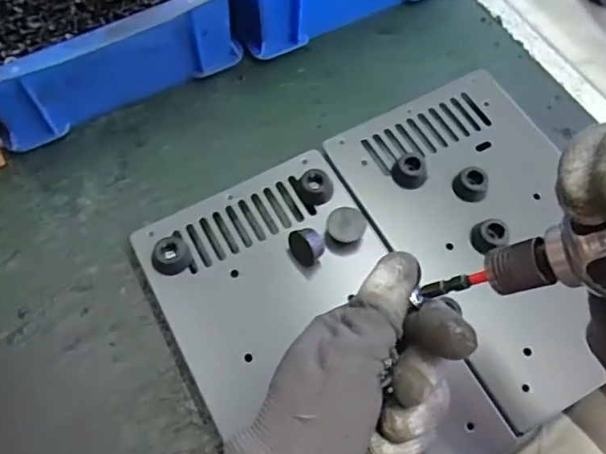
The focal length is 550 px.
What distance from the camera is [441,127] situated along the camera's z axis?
0.418 m

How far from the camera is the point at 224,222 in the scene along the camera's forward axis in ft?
1.246

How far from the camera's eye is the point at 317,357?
23.0 cm

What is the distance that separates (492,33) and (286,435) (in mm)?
400

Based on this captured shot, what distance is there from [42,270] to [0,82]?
0.422 feet

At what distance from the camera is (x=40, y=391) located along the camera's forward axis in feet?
1.116

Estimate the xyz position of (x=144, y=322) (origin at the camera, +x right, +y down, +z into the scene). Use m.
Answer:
(-0.104, 0.063, 0.361)

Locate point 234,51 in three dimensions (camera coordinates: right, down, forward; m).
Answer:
(-0.056, -0.143, 0.448)

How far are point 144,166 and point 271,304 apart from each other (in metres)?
0.151

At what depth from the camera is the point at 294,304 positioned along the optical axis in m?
0.353

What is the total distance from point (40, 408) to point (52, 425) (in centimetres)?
1.4

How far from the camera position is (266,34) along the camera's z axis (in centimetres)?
44.0

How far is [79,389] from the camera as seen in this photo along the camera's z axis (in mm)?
341

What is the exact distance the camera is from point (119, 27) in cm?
36.2

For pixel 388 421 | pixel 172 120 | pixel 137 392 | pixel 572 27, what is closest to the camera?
pixel 388 421

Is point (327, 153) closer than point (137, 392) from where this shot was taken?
No

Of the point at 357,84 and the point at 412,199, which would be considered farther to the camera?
the point at 357,84

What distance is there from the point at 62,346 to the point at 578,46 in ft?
1.545

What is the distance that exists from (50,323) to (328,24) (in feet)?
1.047

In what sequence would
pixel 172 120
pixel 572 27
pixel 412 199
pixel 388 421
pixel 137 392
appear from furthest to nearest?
pixel 572 27 > pixel 172 120 > pixel 412 199 > pixel 137 392 > pixel 388 421

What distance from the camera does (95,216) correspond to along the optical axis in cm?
39.4

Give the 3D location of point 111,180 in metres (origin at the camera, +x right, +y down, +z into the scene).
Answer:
(-0.143, -0.034, 0.406)
